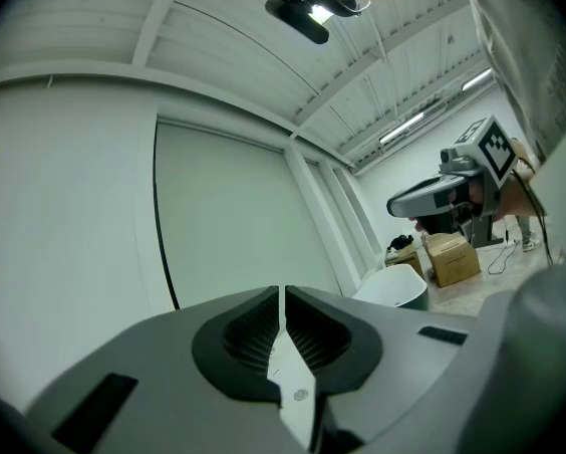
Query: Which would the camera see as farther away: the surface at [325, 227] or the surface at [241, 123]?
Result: It would be the surface at [325, 227].
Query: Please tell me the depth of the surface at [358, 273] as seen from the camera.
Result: I'd estimate 2.21 m.
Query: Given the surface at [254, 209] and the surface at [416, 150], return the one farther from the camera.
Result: The surface at [416, 150] is the more distant one.
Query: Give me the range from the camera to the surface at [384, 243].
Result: That's 3.56 m.
